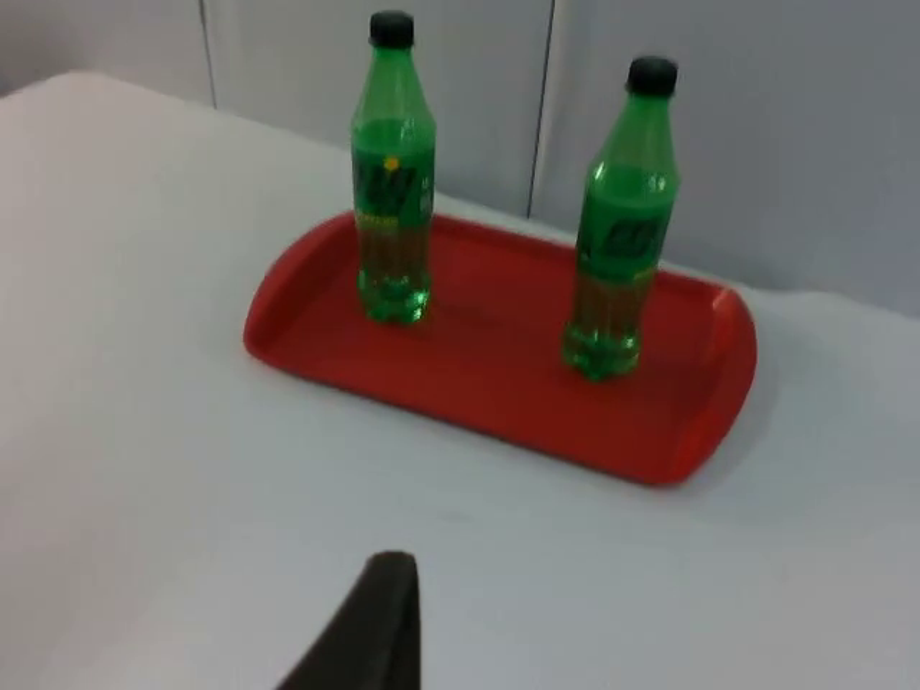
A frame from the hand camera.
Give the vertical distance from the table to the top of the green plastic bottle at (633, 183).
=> Measured up from the table, the highest point of the green plastic bottle at (633, 183) is at 23.0 centimetres.
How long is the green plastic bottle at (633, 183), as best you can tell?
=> The longest side of the green plastic bottle at (633, 183) is approximately 23.2 centimetres.
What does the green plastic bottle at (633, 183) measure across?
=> A gripper closing on the green plastic bottle at (633, 183) needs an opening of about 5.6 centimetres.
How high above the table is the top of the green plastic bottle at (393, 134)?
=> The top of the green plastic bottle at (393, 134) is 23.4 centimetres above the table.
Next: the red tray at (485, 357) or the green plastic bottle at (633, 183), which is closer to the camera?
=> Comparing the red tray at (485, 357) and the green plastic bottle at (633, 183), the smaller distance from the camera belongs to the green plastic bottle.
